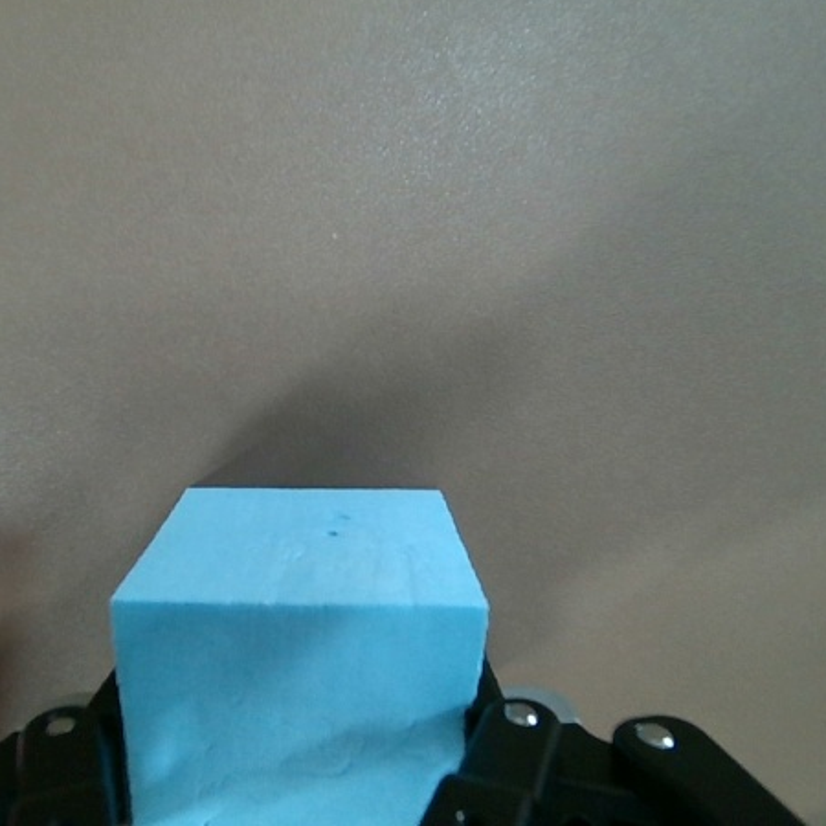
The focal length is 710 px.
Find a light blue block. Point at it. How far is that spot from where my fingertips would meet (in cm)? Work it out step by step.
Where the fingertips would meet: pixel (308, 647), depth ≈ 16.4 cm
Light blue block: pixel (300, 628), depth ≈ 11.6 cm
Forward = object depth - fingertip depth = 11.6 - 16.4 = -4.8 cm
Right of the fingertips ≈ 0.2 cm
Down from the fingertips ≈ -2.0 cm
Total distance = √(forward² + right² + down²) = √((-4.8)² + 0.2² + (-2.0)²) = 5.2 cm
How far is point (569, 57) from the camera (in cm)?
15.6
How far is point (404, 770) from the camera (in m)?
0.122
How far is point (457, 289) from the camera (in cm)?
16.4
